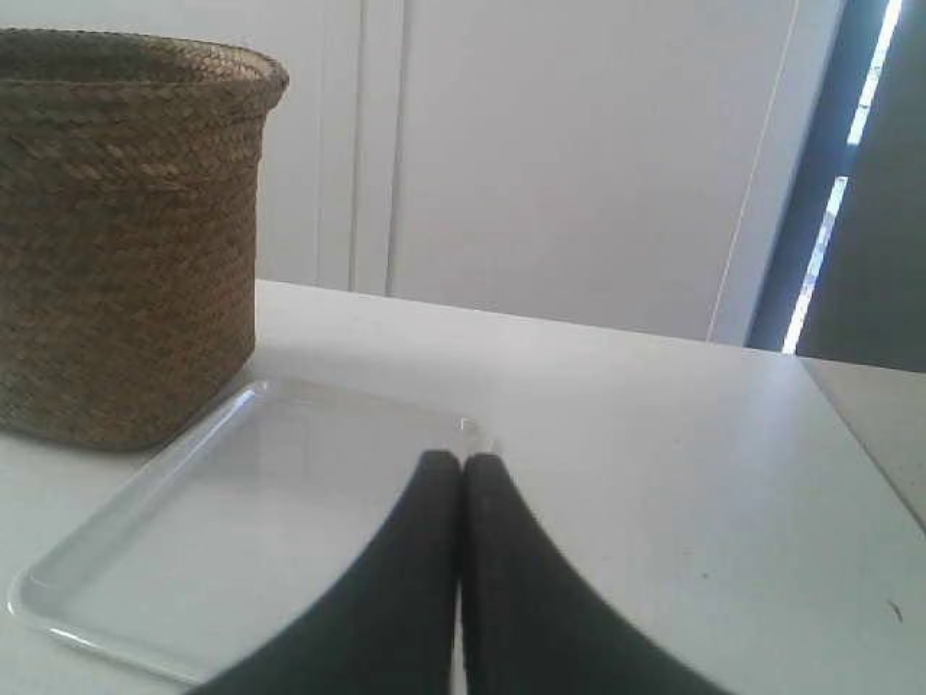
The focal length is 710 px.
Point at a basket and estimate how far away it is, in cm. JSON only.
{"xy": [125, 230], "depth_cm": 38.8}
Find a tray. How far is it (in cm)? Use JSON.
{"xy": [219, 537], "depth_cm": 39.7}
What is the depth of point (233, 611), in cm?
35.0
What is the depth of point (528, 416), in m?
0.55
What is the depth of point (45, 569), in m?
0.37
